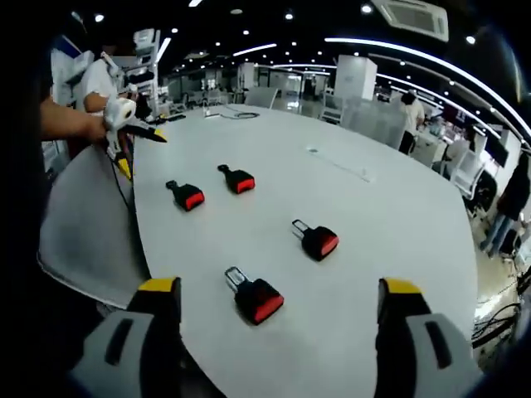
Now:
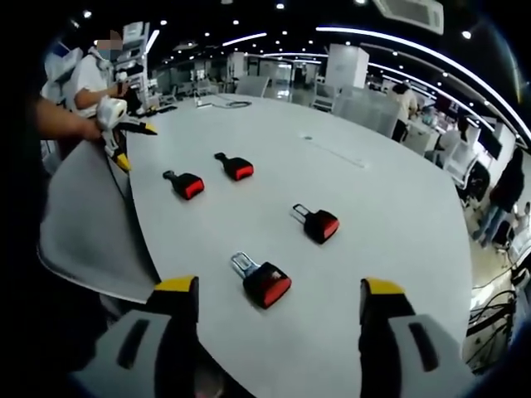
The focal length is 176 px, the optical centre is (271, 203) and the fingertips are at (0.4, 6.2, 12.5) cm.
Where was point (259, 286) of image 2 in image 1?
[250, 302]
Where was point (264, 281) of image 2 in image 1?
[255, 297]
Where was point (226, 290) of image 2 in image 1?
[220, 305]
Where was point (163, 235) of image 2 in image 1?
[162, 244]
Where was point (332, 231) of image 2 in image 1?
[331, 248]
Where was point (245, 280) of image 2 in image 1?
[237, 295]
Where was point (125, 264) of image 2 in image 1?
[123, 272]
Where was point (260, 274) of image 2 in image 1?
[252, 290]
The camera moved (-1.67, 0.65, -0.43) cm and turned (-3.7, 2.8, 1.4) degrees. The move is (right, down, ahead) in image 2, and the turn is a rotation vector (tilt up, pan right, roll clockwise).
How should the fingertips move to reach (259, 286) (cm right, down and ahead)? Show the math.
Same point in image 1: (250, 302)
Lens distortion: noticeable, but triangulation still works here
With the camera's turn undone = (250, 302) rotated by (3.7, -2.8, -1.4) degrees = (244, 289)
Disparity in x = 244 - 259 = -15 px
Pixels from centre = 244 - 271 = -27 px
Depth = (focal length * move right - pixels from centre * move ahead) / disparity = (176 * (-1.67) - (-27) * (-0.43)) / (-15) = (-293.92 - 11.61) / (-15) = -305.53 / (-15) = 20.4 cm
Right of the camera: about -1.5 cm
Down from the camera: about 10.5 cm
From the fingertips = (right, down, depth) - fingertips = (-1.5, 10.5, 20.4) - (0.4, 6.2, 12.5) = (-1.9, 4.3, 7.9) cm
Between the fingers? no
